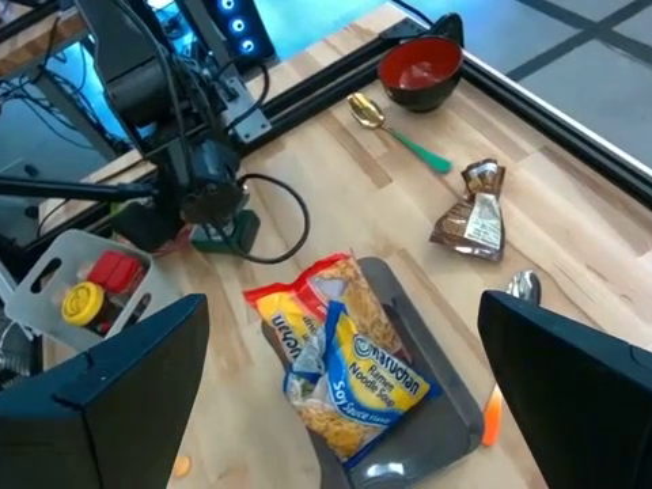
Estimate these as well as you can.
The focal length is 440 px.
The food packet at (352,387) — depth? 35.6cm.
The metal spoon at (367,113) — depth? 65.1cm.
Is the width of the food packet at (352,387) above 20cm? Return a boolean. False
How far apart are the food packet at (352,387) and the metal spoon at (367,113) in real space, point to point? 42.9cm.
